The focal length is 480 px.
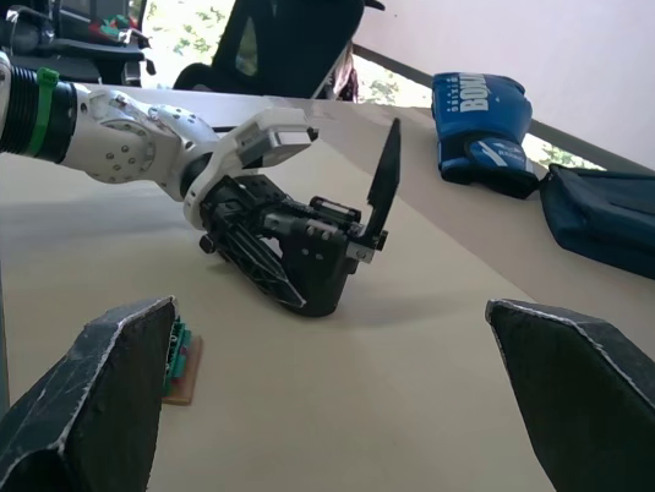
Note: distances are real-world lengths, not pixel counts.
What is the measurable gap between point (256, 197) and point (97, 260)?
12.1cm

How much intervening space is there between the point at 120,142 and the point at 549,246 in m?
0.450

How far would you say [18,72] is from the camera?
0.955ft

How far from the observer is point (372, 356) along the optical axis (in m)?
0.308

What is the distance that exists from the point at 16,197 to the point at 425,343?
338 mm

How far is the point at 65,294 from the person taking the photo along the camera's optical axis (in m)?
0.291

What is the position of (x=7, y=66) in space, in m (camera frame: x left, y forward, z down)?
(0.197, 0.284, -0.111)

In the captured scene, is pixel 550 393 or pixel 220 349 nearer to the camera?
pixel 550 393

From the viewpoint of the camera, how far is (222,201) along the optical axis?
33.2 cm

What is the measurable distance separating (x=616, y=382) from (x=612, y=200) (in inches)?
24.76

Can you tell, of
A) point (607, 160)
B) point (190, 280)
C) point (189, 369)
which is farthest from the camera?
point (607, 160)

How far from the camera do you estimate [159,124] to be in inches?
13.57

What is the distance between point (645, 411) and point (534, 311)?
0.029m

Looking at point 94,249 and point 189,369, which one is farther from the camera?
point 94,249

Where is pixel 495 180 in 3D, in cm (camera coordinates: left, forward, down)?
(-22.7, 65.9, -8.9)

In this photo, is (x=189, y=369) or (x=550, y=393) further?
(x=189, y=369)

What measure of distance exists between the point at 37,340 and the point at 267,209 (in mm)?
159

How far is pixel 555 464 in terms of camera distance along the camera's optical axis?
8.3 centimetres

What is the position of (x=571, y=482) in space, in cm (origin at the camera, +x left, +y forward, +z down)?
(-4.0, 7.9, 3.9)

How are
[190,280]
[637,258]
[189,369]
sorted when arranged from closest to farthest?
[189,369]
[190,280]
[637,258]

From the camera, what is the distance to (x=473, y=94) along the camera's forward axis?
2.470 ft

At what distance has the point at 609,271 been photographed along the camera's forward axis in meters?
0.518

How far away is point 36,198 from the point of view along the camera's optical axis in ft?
1.233
